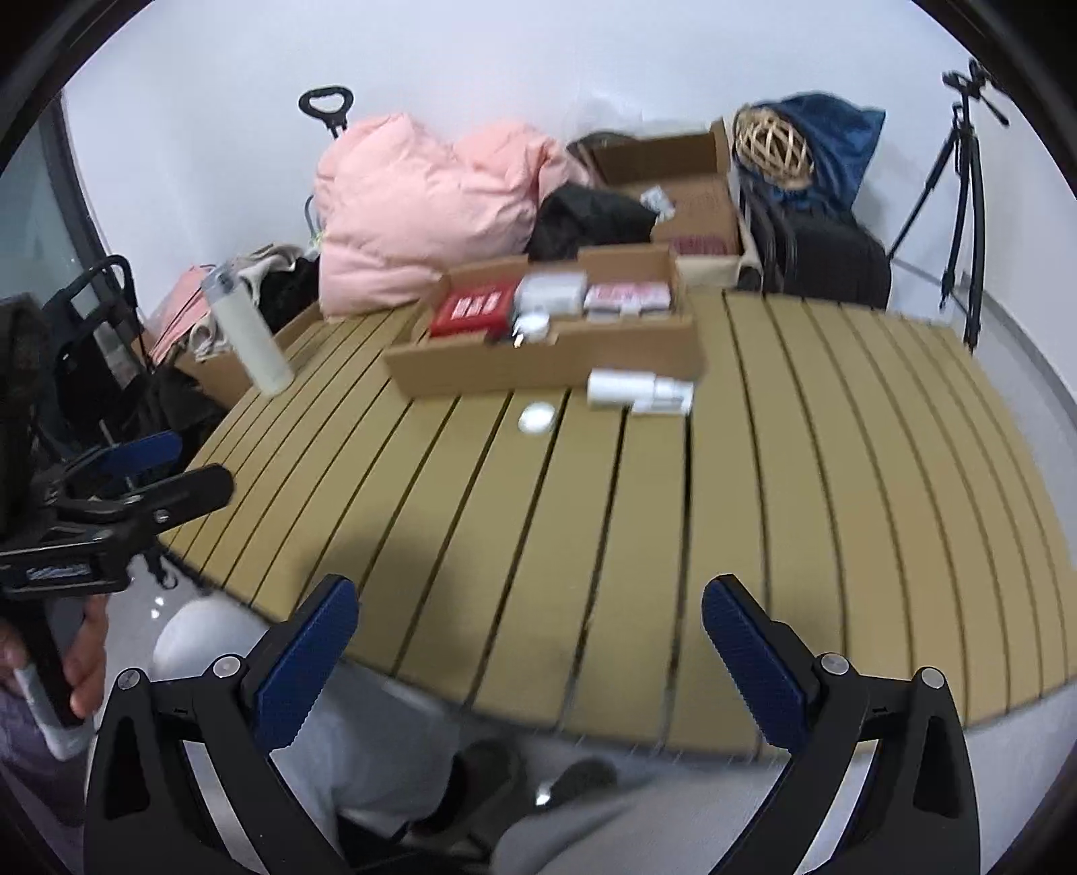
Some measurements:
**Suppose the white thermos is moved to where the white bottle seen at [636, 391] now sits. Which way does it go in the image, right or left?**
Right

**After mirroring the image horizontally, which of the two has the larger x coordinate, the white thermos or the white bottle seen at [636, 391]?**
The white thermos

